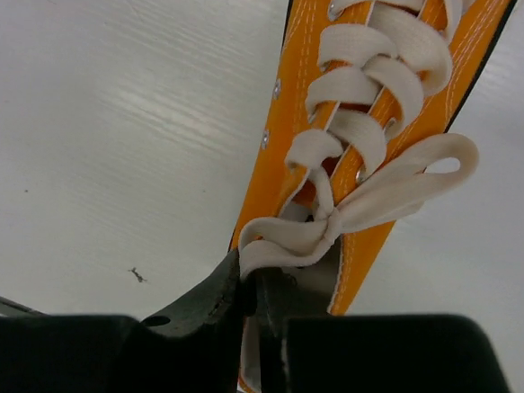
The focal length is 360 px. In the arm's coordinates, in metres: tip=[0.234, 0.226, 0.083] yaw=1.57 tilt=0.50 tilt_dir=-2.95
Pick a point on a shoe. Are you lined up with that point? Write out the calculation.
Shoe: at (382, 64)
Where the gripper would land: (265, 201)
Error right in the image ~ 0.044 m
Error up in the image ~ 0.073 m
Image right, in the arm's axes = (cos(yaw), sin(yaw)) = (cos(1.57), sin(1.57)) = (0.001, 1.000)
Image up, in the arm's axes = (-sin(yaw), cos(yaw)) = (-1.000, 0.001)
Move = error right * image right + error up * image up = 0.044 * (0.001, 1.000) + 0.073 * (-1.000, 0.001) = (-0.073, 0.044) m
Goal = tip + move = (0.234, 0.226) + (-0.073, 0.044) = (0.161, 0.270) m
Length of the move = sqrt((-0.073)**2 + 0.044**2) = 0.085 m
Lined up (within 0.02 m)? 0.085 >= 0.02, so no
